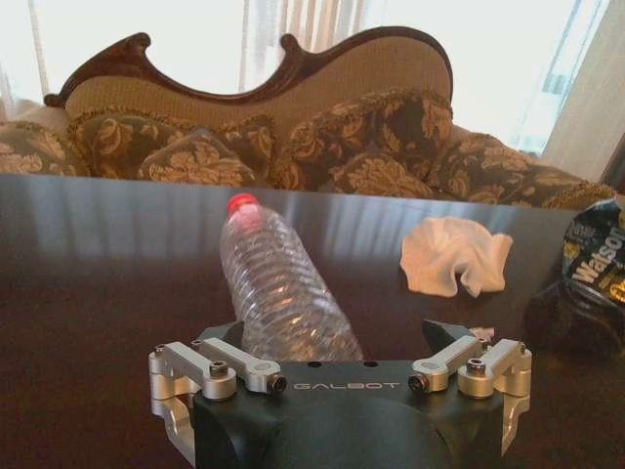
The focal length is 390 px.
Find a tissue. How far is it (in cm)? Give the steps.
Position in the image: (454, 256)
Edges: (449, 297), (460, 219)
Apparent size = sqrt((460 - 449)^2 + (297 - 219)^2) = 79 px
Actual size ≈ 8.0 cm
Distance from the camera = focal length * actual size / apparent size = 390 * 8.0 / 79 = 39.5 cm
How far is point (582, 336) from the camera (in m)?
0.34
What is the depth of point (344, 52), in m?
1.61
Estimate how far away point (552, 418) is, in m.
0.25
